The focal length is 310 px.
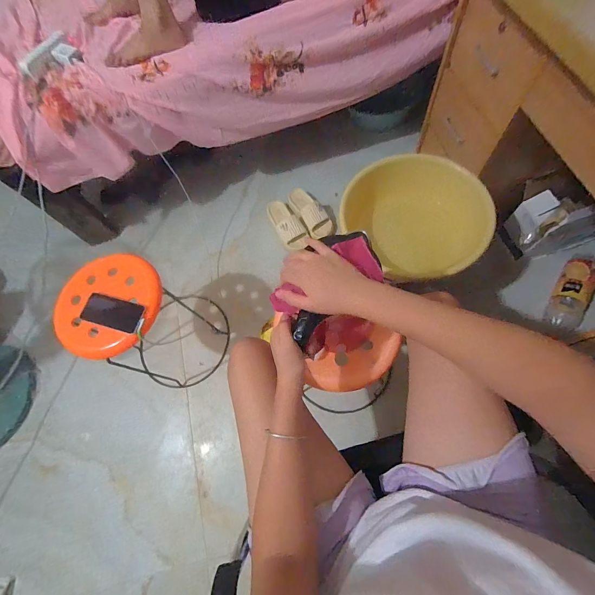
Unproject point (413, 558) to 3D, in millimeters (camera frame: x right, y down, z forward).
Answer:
(122, 277, 323)

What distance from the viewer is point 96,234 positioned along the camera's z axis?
4.405ft

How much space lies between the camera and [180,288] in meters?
1.234

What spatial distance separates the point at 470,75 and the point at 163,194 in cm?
114.4

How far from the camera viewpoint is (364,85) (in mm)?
1005

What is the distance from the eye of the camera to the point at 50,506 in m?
1.010

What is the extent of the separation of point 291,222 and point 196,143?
425 millimetres

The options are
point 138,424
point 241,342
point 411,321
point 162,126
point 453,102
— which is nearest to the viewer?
point 411,321

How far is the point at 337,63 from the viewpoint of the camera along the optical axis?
93.6 cm

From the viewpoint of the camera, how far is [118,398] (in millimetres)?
1108

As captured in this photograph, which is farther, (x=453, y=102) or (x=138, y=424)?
(x=138, y=424)

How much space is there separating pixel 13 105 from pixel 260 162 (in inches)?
30.15

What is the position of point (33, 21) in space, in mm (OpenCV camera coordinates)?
(-873, -915, 1011)

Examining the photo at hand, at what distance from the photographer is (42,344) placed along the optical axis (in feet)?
3.803

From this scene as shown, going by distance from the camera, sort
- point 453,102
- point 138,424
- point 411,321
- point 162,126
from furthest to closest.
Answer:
point 138,424, point 162,126, point 453,102, point 411,321

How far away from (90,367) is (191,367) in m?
0.380

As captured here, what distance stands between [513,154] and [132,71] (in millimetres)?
1166

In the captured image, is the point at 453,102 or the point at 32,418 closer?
the point at 453,102

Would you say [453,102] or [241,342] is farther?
[453,102]

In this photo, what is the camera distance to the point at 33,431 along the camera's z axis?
1.098 meters

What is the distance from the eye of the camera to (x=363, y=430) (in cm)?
99.6

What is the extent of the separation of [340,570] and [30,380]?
1.283 m

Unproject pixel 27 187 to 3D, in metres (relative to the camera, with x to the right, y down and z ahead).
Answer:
(-0.840, -0.342, 0.951)
